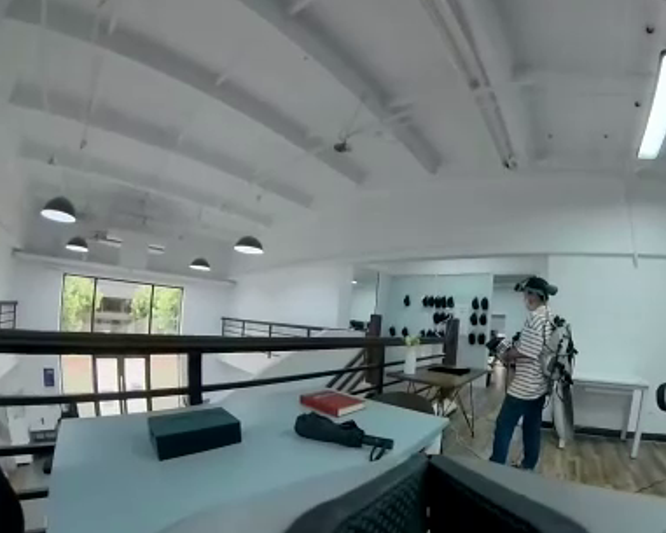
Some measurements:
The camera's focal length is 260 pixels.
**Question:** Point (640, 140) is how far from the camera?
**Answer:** 120.3 centimeters

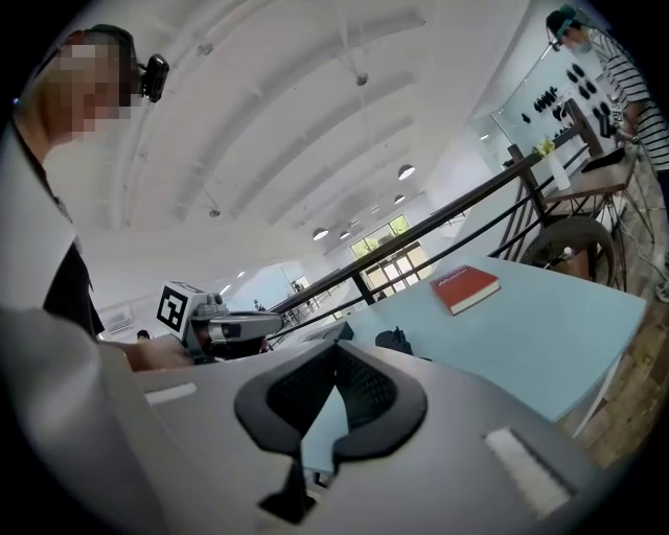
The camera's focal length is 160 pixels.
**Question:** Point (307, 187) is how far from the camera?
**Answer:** 431.4 centimeters

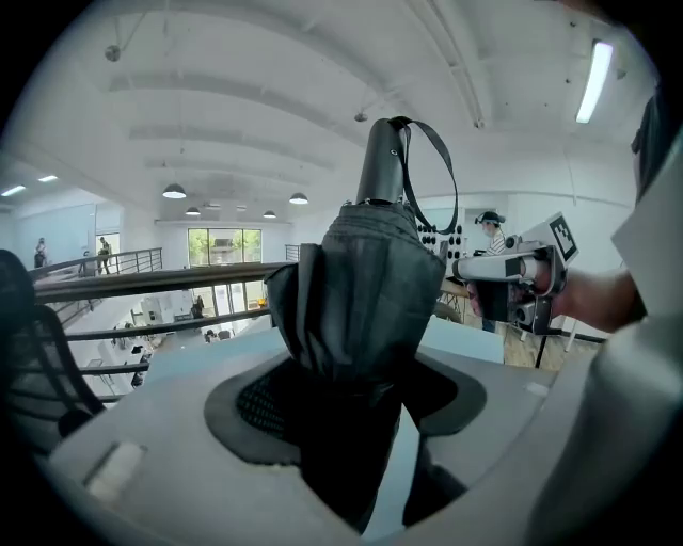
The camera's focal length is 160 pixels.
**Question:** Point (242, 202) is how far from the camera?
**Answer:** 545.7 centimeters

